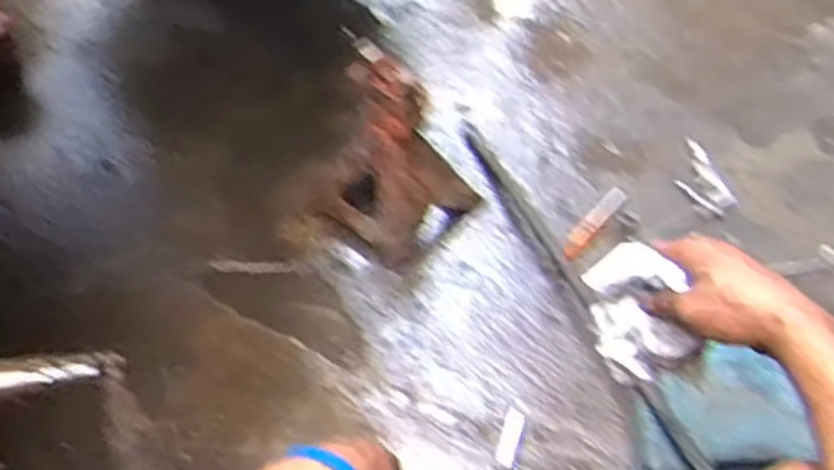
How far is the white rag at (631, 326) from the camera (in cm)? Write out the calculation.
Endpoints: (623, 242), (654, 381)
Actual size: about 11.4 cm
Size in pixels = sqrt((654 - 623)^2 + (381 - 242)^2) = 142 px
Focal length: about 820 px
Distance from the camera = focal length * actual size / size in pixels = 820 * 11.4 / 142 = 65.8 cm
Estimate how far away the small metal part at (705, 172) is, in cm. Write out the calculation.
Endpoints: (684, 138), (731, 209)
Actual size: about 13.2 cm
Size in pixels = sqrt((731 - 684)^2 + (209 - 138)^2) = 85 px
Distance from the camera = focal length * actual size / size in pixels = 820 * 13.2 / 85 = 127.3 cm
